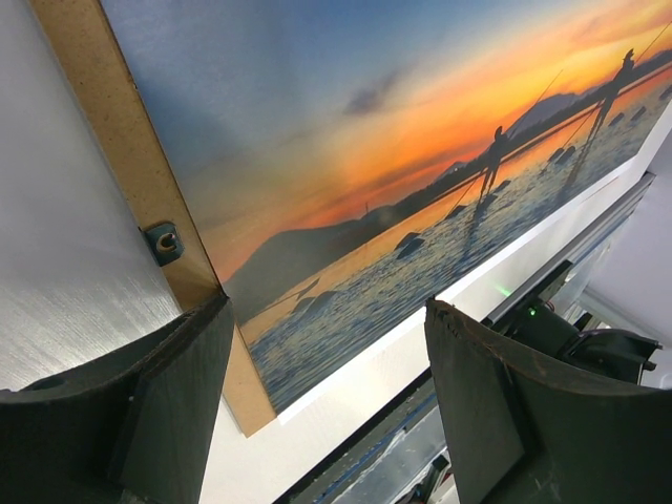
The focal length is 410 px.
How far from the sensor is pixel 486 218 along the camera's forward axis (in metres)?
0.255

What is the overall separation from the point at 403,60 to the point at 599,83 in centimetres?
17.3

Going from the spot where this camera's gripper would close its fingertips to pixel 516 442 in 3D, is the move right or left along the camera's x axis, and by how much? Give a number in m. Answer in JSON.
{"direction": "right", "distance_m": 0.037}

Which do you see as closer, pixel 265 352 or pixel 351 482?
pixel 265 352

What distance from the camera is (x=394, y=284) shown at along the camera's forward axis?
22.7 cm

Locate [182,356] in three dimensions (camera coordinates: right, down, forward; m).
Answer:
(-0.037, 0.024, 0.098)

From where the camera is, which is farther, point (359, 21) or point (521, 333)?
point (521, 333)

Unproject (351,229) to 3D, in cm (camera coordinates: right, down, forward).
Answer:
(0.6, -1.0, 17.0)

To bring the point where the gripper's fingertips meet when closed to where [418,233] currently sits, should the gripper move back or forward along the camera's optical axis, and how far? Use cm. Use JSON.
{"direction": "forward", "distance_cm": 6.0}

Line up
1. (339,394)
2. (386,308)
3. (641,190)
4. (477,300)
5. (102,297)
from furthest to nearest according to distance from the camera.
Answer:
1. (641,190)
2. (477,300)
3. (339,394)
4. (386,308)
5. (102,297)

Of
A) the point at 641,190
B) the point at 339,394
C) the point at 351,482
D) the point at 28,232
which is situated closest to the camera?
the point at 28,232

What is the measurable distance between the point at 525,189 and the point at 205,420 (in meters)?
0.236

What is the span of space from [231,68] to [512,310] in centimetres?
46.3

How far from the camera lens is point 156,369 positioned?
8.5cm

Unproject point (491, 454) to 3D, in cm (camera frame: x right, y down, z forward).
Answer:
(3.3, 4.3, 8.7)

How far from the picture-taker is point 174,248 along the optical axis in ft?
0.397

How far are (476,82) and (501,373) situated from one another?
124 mm

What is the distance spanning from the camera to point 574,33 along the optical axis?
18.7 centimetres

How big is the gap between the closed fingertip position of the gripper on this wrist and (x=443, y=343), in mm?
45

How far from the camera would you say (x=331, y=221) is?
0.158m

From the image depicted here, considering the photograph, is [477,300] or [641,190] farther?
[641,190]

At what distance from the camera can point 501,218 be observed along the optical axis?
0.889ft

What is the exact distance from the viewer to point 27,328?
108 millimetres

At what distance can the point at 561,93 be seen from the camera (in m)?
0.216

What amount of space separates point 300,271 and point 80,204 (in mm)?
84

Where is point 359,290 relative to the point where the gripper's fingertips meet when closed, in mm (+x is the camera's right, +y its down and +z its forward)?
(15, 0, 57)

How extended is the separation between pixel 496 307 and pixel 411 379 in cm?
12.9
